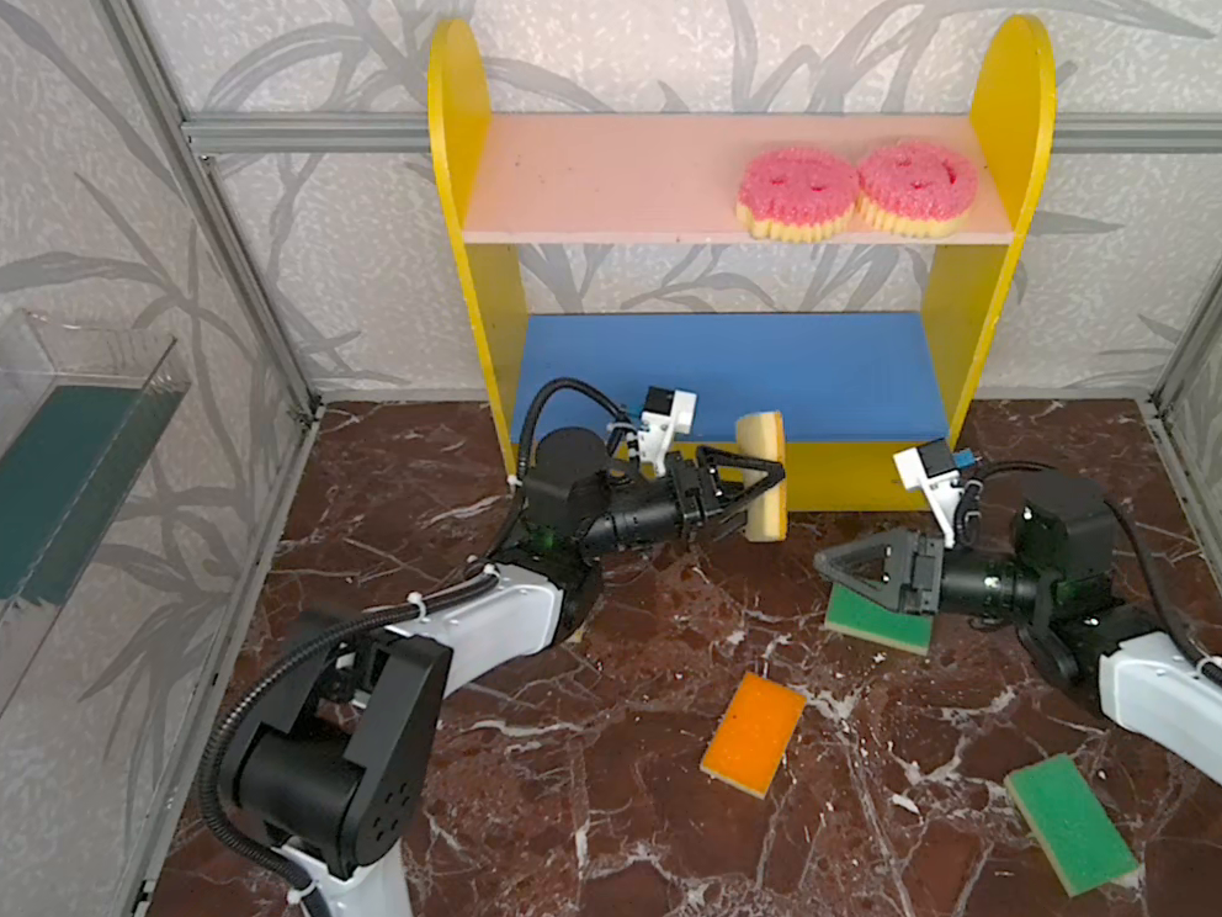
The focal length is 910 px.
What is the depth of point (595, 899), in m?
0.832
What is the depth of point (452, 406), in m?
1.234
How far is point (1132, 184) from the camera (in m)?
1.045
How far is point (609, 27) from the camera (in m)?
0.906
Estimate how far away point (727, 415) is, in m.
0.842
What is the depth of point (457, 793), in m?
0.891
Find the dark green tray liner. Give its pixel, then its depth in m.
(64, 480), 0.661 m
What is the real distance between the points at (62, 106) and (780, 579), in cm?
84.4
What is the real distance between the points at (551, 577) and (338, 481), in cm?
56.1
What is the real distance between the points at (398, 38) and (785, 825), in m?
0.865
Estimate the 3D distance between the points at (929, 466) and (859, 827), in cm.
36.6
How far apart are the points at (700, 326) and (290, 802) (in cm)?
78.1
